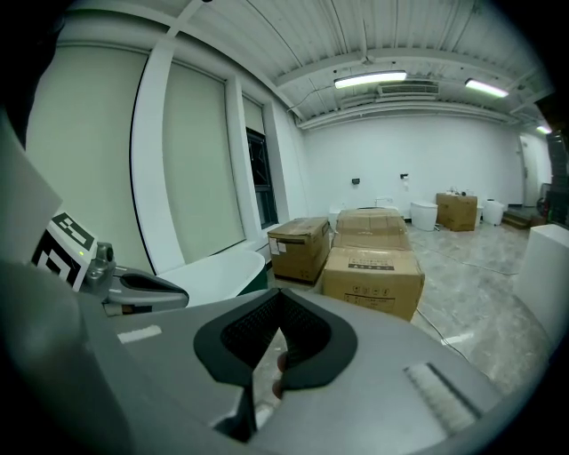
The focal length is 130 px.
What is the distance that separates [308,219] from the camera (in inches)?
66.37

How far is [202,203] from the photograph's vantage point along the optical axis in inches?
42.85

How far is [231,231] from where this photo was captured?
4.484 ft

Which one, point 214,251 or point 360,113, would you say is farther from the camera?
point 360,113

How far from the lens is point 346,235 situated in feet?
3.14

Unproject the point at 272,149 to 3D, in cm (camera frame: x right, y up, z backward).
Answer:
(-14.4, 121.1, -196.1)

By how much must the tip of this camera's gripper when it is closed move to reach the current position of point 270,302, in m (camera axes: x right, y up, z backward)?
(-0.001, -0.004, 0.014)

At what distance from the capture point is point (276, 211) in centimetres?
219.8

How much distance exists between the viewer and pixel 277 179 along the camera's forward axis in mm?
2053

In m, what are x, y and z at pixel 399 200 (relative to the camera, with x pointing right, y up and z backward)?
(2.478, 0.545, -2.278)

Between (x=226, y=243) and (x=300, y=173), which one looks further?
(x=300, y=173)

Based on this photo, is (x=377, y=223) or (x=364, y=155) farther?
(x=364, y=155)

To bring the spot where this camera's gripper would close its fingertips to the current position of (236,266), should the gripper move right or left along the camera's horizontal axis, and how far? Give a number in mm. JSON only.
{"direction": "left", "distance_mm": 321}

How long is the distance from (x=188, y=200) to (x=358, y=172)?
9.892ft

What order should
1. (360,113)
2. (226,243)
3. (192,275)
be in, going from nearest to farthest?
(192,275) < (226,243) < (360,113)

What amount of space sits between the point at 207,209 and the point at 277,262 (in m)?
0.85

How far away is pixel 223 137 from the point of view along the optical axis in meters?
1.25

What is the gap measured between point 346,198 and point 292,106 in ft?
7.20

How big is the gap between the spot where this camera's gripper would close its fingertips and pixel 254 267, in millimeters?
816

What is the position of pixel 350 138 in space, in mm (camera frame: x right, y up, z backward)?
(1482, 1893, -2408)

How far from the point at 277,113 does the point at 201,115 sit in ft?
4.75

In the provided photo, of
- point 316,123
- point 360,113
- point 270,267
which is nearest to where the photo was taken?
point 270,267

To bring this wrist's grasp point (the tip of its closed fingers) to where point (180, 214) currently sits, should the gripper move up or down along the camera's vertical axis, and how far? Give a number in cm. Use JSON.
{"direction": "up", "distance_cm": 14.5}

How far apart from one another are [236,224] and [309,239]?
0.81 m

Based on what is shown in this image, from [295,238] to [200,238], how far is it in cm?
82.7

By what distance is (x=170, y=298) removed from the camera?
0.12 m

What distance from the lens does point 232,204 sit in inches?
54.37
